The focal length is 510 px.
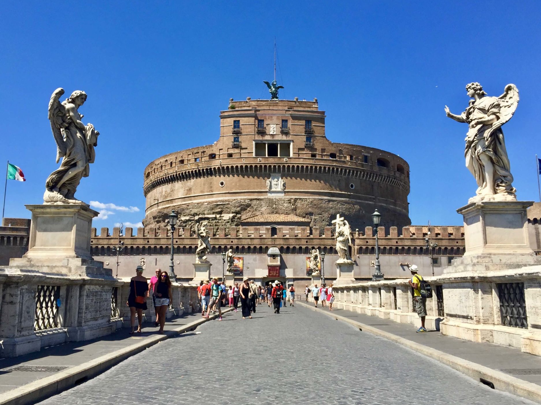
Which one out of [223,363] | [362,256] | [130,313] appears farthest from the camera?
[362,256]

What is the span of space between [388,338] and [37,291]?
6043mm

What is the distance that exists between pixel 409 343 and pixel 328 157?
57.6 metres

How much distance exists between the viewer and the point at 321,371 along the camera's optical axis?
5796 mm

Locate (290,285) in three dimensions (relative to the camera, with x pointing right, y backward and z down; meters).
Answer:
(1.94, -50.12, 8.17)

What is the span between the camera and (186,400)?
4293 millimetres

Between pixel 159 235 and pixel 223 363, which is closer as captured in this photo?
pixel 223 363

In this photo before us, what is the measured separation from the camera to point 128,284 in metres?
10.2

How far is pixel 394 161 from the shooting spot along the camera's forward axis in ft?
232

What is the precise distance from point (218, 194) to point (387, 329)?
54.0 metres

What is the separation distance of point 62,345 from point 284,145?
59.5 meters

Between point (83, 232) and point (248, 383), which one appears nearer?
point (248, 383)

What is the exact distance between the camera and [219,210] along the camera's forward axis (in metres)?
63.3

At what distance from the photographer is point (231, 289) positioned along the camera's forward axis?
2749 centimetres

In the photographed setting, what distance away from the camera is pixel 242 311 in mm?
18016

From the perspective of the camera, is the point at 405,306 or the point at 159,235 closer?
the point at 405,306

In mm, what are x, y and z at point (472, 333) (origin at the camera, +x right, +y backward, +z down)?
(2942, -7524, 1912)

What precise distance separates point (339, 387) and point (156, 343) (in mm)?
4595

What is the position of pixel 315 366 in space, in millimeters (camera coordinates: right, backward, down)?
(543, -6182, 1975)

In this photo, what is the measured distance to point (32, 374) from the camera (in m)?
4.91

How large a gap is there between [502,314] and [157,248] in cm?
4889

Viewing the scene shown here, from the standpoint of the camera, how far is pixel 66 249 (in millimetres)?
7916

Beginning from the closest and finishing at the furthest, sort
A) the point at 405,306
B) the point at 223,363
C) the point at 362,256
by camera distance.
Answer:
the point at 223,363
the point at 405,306
the point at 362,256
